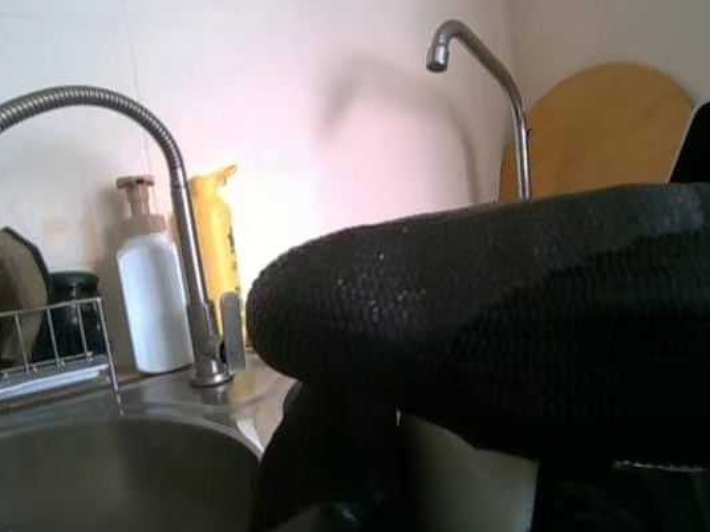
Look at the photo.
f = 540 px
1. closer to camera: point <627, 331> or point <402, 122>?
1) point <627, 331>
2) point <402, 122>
1)
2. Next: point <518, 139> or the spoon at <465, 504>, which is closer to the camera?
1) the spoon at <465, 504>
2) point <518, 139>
1)
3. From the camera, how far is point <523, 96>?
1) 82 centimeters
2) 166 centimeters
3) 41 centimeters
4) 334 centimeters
1)
